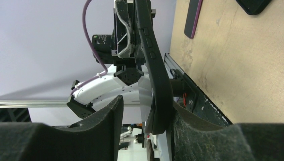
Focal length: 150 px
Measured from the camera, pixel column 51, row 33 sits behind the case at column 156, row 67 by 21.2 in.
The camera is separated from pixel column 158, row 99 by 3.9 in.
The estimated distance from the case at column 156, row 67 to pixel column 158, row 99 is 0.9 in.
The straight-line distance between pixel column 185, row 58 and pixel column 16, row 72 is 31.9 in.
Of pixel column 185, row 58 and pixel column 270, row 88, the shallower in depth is pixel column 270, row 88.
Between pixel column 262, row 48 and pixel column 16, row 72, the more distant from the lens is pixel column 16, row 72.
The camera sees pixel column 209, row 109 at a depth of 14.4 in.
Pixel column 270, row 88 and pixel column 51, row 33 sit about 30.6 in from each other.
